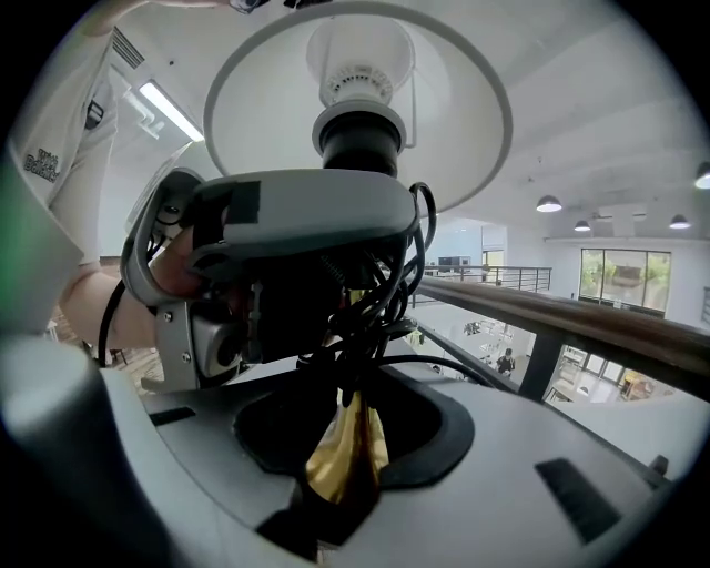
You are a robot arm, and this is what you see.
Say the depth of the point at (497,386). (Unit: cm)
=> 33.6 centimeters
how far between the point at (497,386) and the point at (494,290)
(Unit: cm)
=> 27.0 centimeters
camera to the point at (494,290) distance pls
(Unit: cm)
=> 37.1 centimeters
